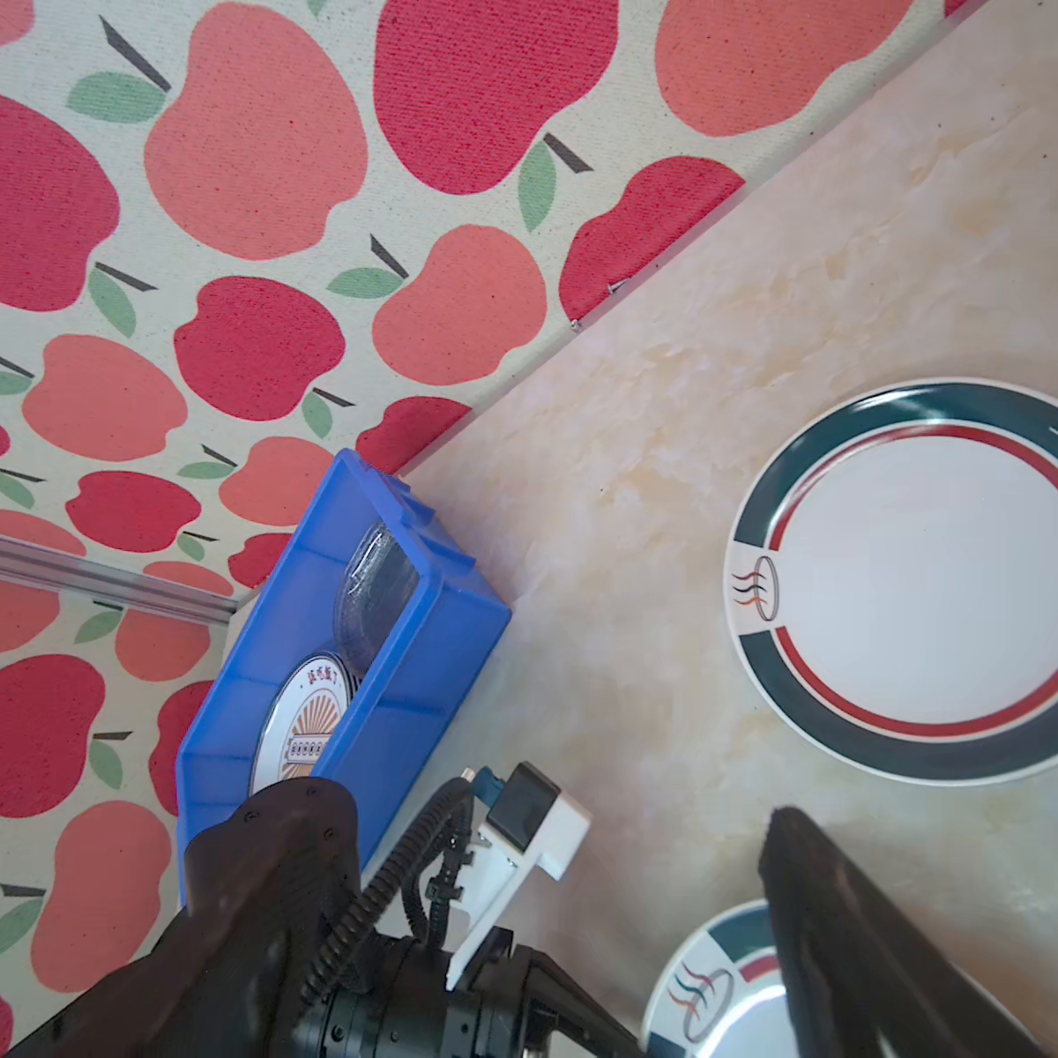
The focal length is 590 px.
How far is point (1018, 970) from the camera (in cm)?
22.4
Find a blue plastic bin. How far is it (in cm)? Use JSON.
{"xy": [451, 626], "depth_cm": 44.7}
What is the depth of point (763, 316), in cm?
40.7
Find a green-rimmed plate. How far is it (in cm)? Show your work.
Pixel: (957, 570)
Opposite edges: (952, 379), (952, 784)
Apparent size = 784 − 379 = 405 px
Actual size ≈ 17.7 cm
Depth = focal length × actual size ÷ apparent size = 590 × 17.7 ÷ 405 = 25.8 cm
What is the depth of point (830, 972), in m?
0.077
